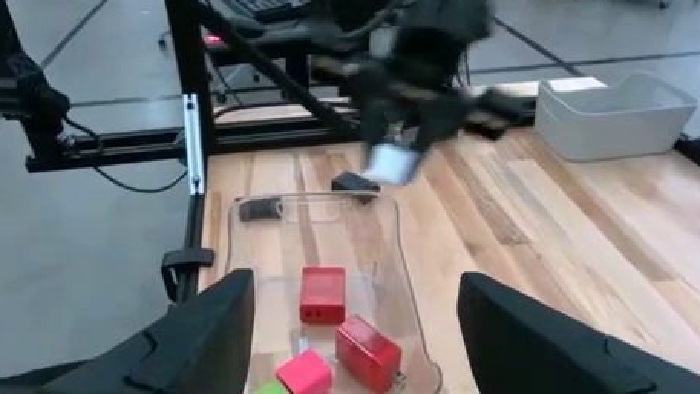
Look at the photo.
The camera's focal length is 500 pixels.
The point at (172, 193) vs the point at (279, 310): how much deeper into the scene is the first?
Answer:
1.73 m
What's the z-distance of the point at (241, 373) from the camera?
Answer:
0.09 m
Which is more close to camera, the point at (538, 36) or the point at (111, 288)?
Answer:
the point at (111, 288)
Please report the distance between the lens and the point at (23, 189).
Answer:
2.30 m
